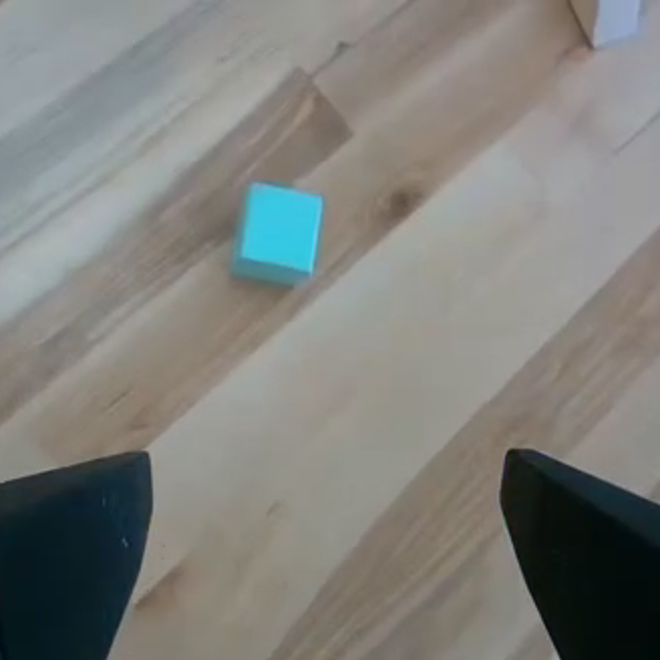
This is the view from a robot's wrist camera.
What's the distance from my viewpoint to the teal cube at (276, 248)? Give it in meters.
It's about 0.251 meters away.
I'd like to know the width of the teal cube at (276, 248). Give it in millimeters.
Something like 30 millimeters.
